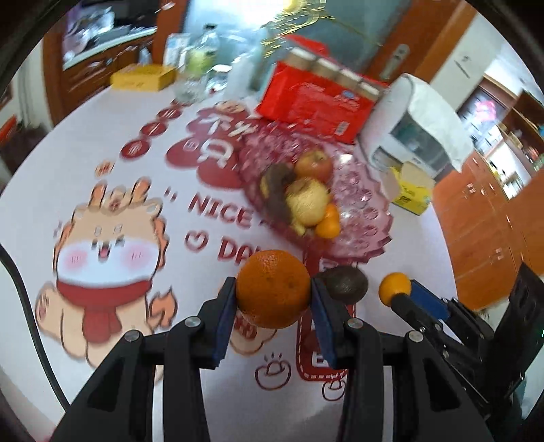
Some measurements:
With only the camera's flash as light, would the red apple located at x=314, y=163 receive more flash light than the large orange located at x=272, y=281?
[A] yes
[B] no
B

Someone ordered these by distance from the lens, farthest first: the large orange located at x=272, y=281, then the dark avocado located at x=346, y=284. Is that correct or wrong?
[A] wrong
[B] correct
A

